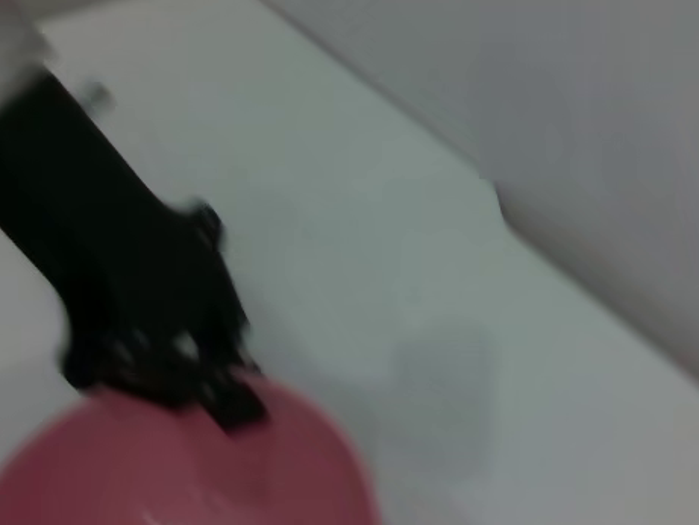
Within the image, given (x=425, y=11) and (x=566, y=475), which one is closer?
(x=566, y=475)

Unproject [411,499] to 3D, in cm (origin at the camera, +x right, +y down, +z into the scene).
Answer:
(3.1, 12.0, 46.4)

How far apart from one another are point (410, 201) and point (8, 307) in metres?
0.261

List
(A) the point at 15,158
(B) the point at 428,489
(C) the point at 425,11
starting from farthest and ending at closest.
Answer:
(C) the point at 425,11, (B) the point at 428,489, (A) the point at 15,158

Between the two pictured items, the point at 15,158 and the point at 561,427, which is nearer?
the point at 15,158

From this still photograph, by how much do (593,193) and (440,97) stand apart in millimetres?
152

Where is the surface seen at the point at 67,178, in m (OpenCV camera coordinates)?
(-0.098, -0.029, 0.327)

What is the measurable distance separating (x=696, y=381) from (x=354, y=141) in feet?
0.963

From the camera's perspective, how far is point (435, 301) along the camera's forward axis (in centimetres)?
55.7

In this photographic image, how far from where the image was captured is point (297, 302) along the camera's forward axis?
0.561 meters

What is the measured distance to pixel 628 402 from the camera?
0.501 meters

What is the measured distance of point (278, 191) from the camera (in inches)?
24.98

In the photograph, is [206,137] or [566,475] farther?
[206,137]

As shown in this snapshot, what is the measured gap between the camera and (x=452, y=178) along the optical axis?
63.7 centimetres

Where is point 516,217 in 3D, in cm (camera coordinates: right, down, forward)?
(11.8, -3.2, 64.4)

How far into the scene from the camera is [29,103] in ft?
1.043

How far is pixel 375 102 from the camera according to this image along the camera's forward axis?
0.703 metres

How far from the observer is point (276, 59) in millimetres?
749

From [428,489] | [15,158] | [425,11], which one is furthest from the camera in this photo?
[425,11]

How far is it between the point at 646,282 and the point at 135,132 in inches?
14.94

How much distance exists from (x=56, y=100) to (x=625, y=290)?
1.273 ft

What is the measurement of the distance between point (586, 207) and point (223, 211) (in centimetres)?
24.0

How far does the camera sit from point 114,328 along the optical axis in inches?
13.63
